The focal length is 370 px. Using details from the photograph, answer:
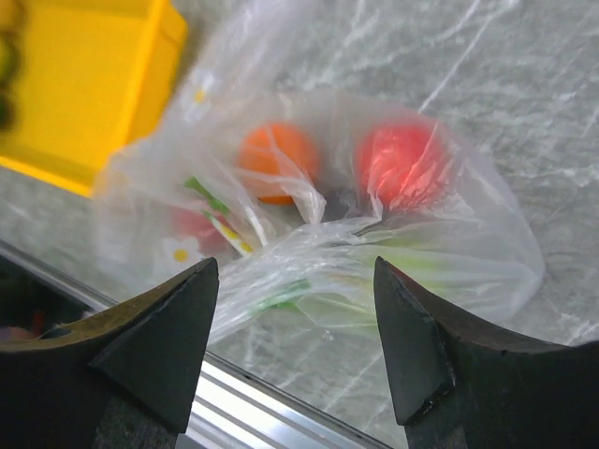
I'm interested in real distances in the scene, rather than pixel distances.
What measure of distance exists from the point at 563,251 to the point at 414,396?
0.956 feet

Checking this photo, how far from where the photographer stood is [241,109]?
40.9 cm

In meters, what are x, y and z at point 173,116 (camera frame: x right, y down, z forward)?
(-0.159, -0.127, 0.436)

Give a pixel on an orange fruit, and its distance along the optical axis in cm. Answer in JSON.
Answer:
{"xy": [276, 159], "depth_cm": 32.5}

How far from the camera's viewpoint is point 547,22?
12.66 inches

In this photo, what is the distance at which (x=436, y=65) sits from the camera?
0.350 m

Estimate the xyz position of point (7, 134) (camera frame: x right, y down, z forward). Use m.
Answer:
(-0.439, -0.130, 0.533)

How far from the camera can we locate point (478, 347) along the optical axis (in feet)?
0.207

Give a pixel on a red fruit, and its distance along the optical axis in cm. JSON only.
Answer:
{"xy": [402, 164], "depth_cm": 31.3}

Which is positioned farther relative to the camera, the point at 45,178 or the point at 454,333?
the point at 45,178

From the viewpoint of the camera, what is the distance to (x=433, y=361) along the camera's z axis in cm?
7.7

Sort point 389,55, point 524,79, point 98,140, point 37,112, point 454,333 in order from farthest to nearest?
point 37,112
point 98,140
point 389,55
point 524,79
point 454,333

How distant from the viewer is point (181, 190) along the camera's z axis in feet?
1.017

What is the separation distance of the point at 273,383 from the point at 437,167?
272mm

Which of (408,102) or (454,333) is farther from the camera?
(408,102)

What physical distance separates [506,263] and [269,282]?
20.3 centimetres

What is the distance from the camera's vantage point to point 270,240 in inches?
10.56

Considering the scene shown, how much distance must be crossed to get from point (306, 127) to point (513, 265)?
0.755 ft

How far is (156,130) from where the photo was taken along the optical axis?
1.423ft
